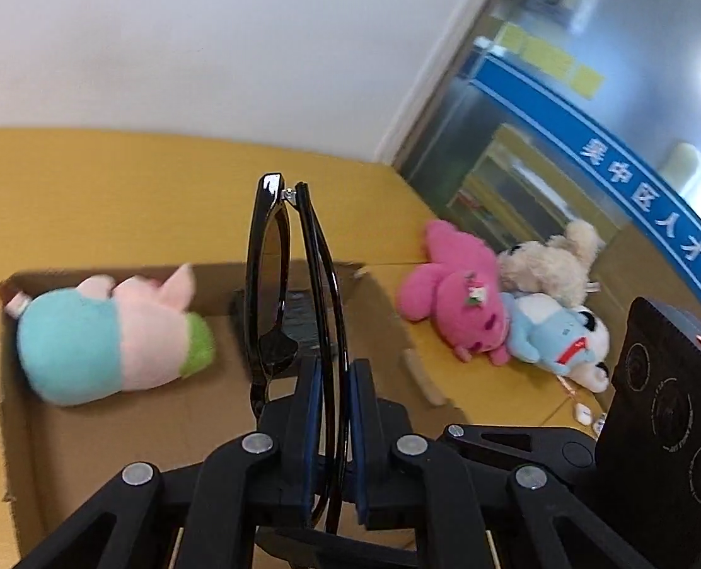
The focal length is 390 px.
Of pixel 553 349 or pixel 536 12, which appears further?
pixel 536 12

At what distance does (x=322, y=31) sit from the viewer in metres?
0.677

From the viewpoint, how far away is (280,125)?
817 millimetres

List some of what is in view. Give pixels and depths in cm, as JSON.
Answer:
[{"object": "shallow cardboard box", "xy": [24, 433], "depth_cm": 21.7}, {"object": "pink-and-teal pig plush", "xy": [106, 339], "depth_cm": 26.2}, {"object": "beige plush", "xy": [554, 263], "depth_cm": 63.6}, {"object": "blue-white plush", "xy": [560, 339], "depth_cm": 59.8}, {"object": "pink plush", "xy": [453, 295], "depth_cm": 59.8}]

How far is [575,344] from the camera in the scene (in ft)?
1.937

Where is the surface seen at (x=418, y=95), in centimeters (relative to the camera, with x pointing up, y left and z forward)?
(50.4, -18.8, 94.0)

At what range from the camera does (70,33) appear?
1.372 feet

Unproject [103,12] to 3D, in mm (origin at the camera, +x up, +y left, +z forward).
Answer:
(451, 413, 428)

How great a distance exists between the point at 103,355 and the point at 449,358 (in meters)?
0.498

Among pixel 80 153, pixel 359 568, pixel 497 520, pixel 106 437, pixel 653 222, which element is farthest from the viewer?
pixel 653 222

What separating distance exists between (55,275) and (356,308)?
390 mm

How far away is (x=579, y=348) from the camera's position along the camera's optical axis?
1.937 feet

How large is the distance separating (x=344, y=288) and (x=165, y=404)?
289mm

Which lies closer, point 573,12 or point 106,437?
point 106,437

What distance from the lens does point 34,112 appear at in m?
0.478

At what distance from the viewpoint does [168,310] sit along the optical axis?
0.314 metres

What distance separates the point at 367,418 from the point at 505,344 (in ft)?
2.033

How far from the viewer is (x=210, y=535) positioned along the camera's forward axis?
2.05 inches
